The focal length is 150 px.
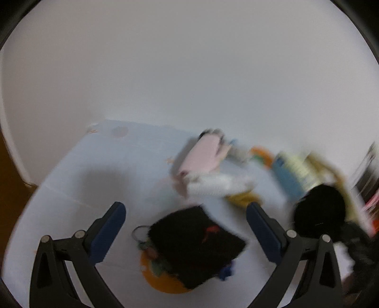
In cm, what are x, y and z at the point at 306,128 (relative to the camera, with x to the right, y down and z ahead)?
(39.8, -10.2, 35.1)

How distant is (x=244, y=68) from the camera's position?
0.919 ft

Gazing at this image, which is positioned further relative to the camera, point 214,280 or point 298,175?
point 298,175

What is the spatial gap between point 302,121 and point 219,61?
0.314 metres

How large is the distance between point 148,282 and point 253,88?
0.435 meters

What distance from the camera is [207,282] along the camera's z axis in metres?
0.136

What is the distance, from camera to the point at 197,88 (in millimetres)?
331

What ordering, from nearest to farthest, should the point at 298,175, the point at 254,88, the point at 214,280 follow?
the point at 214,280 → the point at 298,175 → the point at 254,88

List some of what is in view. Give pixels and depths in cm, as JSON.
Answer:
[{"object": "white tablecloth", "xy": [94, 180], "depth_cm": 23.0}, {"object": "pink folded cloth", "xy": [203, 154], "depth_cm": 25.9}, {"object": "yellow cloth", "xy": [244, 199], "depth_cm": 21.6}]

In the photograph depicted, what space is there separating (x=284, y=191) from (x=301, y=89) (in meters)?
0.289

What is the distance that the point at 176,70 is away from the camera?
11.96 inches

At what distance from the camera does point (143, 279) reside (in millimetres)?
128

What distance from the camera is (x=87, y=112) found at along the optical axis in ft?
1.270

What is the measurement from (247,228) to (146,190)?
0.186 meters

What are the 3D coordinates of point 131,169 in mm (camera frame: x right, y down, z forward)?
(-105, 19, 270)

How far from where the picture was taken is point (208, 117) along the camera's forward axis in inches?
14.84

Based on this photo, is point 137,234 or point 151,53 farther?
point 151,53

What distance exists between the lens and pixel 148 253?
0.156 m
